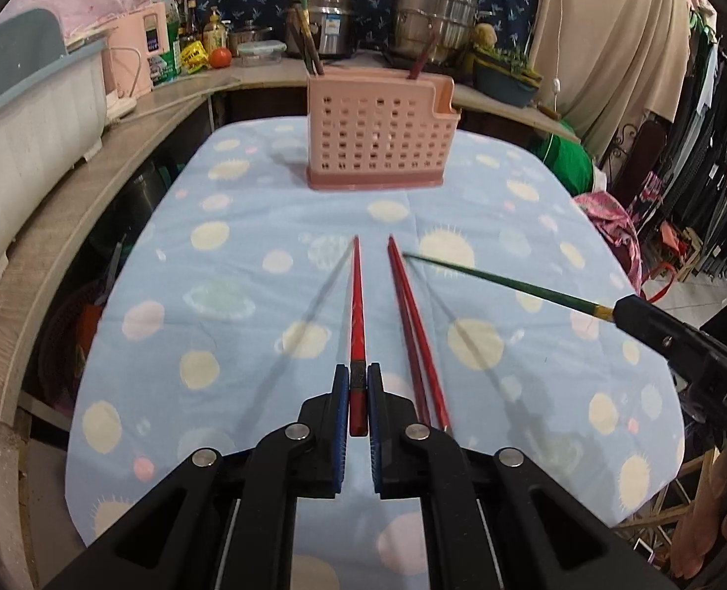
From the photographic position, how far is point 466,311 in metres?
0.274

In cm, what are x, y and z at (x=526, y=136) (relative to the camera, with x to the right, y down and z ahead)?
(56.2, -54.2, 82.9)

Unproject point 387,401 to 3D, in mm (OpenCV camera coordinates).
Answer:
(8, 35, 94)

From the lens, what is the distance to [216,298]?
0.253 meters

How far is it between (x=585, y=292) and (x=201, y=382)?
42.5 centimetres

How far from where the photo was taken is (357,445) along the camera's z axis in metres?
0.195

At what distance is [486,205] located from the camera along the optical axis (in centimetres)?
38.1

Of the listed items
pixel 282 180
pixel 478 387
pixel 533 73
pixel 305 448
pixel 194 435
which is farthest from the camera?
pixel 533 73

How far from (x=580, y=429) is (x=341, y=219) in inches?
13.00

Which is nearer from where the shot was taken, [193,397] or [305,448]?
[305,448]

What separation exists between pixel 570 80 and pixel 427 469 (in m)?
1.568

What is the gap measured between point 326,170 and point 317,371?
0.794 feet

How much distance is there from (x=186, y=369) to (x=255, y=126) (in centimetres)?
46.8

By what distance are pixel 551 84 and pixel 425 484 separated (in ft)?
4.547

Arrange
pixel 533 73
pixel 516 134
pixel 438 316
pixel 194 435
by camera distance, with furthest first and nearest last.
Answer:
1. pixel 516 134
2. pixel 533 73
3. pixel 438 316
4. pixel 194 435

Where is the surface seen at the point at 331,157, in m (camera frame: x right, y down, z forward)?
(-0.038, -0.162, 0.332)

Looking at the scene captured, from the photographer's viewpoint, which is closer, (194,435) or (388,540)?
(388,540)

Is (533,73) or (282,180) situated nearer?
(282,180)

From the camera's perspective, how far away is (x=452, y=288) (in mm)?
289

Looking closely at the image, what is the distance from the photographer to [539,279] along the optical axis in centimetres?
30.9

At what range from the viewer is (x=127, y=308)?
0.762ft

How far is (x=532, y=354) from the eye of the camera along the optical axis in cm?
25.1

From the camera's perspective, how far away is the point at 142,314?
0.231 metres
